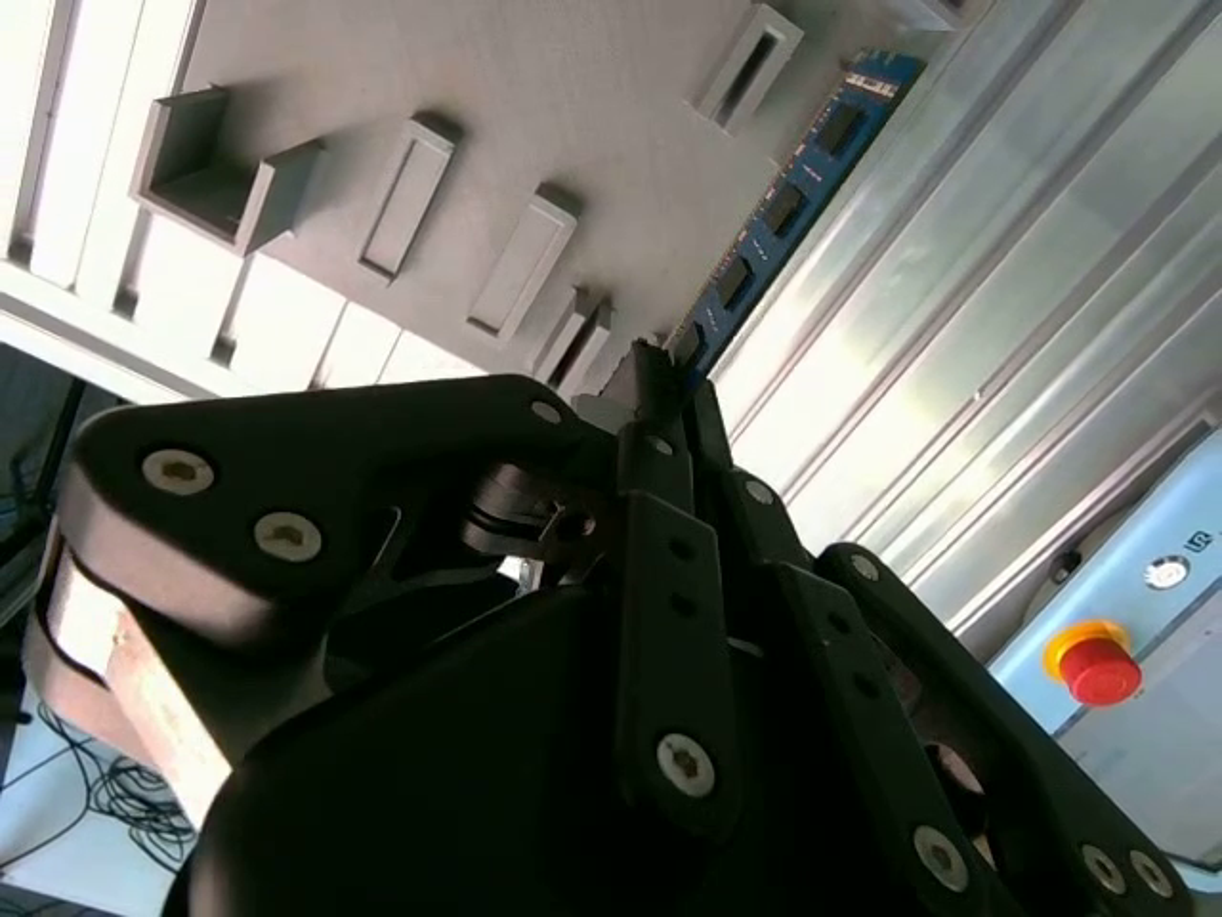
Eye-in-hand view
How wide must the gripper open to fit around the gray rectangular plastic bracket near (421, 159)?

about 17 millimeters

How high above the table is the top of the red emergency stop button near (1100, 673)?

about 58 millimeters

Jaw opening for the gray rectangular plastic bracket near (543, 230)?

about 18 millimeters

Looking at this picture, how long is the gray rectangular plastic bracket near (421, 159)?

about 55 millimeters

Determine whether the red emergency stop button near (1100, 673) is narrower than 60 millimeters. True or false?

true

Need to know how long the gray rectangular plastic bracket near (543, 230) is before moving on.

about 54 millimeters

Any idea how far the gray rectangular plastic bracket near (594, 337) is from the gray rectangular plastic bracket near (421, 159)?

about 83 millimeters

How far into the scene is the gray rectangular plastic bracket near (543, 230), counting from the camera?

about 262 millimeters

